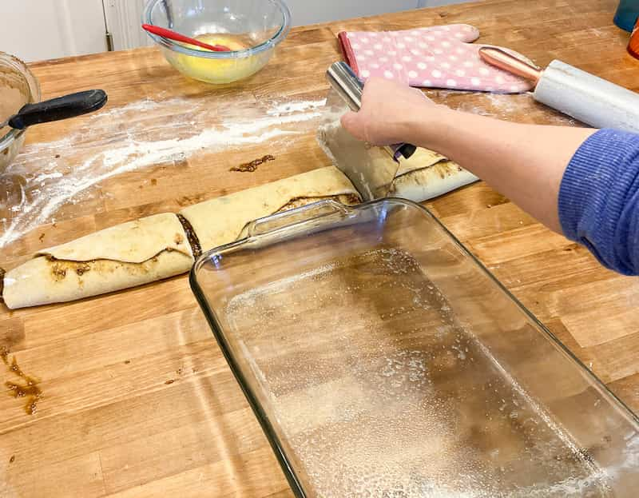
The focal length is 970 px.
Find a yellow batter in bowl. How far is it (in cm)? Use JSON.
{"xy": [220, 65], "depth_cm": 116.0}
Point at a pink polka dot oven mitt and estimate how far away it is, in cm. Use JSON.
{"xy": [429, 59], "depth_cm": 125.5}
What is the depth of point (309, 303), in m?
1.00
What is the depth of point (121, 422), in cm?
89.6
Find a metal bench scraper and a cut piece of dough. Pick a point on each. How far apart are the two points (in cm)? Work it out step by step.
Metal bench scraper: at (343, 143), depth ≈ 109.7 cm
Cut piece of dough: at (264, 203), depth ≈ 104.5 cm
Offset in the image plane ≈ 11.2 cm
Depth offset = 109.7 - 104.5 = 5.2 cm
Total distance = √(offset in the image plane² + depth offset²) = √(11.2² + 5.2²) = 12.3 cm
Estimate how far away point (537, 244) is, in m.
1.09
